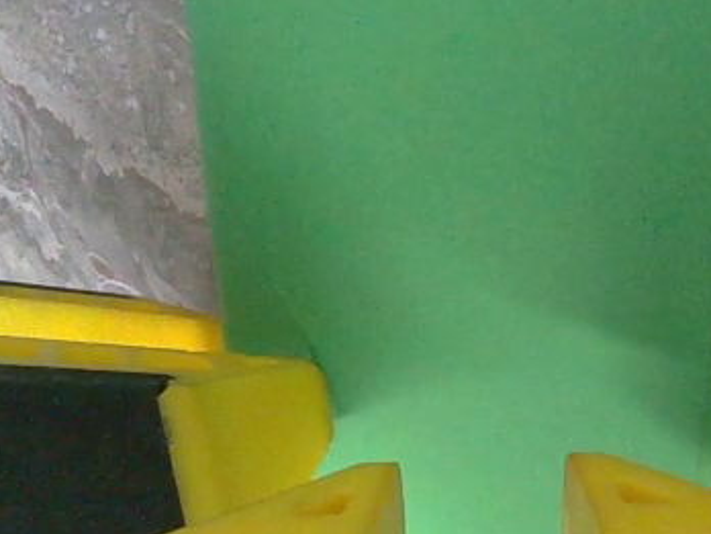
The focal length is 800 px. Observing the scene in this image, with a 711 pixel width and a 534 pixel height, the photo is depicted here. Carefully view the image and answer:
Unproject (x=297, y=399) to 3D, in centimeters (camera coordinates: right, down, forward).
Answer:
(-0.9, 2.2, 13.9)

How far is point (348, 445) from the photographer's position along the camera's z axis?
155 millimetres

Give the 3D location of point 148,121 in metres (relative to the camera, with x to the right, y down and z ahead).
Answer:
(-0.046, -0.033, 0.187)

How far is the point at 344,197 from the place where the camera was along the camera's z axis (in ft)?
0.441

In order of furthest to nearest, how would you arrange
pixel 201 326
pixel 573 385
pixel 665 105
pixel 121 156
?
pixel 121 156, pixel 201 326, pixel 573 385, pixel 665 105

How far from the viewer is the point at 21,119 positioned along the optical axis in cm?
25.0

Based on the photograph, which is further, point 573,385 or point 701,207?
point 573,385

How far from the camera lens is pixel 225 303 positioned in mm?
170

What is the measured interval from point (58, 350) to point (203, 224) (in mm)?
60

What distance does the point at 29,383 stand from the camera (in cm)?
10.8

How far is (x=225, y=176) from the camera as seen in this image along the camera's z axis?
0.521ft

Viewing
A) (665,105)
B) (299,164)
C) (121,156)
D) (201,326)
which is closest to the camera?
(665,105)

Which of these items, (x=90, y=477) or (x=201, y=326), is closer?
(x=90, y=477)

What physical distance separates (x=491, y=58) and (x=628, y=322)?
39 mm

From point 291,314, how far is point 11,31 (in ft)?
0.460

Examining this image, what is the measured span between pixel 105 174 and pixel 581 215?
0.148m

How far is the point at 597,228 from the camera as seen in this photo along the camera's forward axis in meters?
0.099

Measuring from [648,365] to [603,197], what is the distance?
0.022 meters

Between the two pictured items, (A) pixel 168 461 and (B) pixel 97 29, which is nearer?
(A) pixel 168 461

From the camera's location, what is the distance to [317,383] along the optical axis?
14.6cm

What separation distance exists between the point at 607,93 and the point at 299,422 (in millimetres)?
77

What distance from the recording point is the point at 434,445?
13.8 cm

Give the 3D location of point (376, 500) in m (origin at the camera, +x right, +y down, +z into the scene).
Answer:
(0.002, 0.023, 0.082)
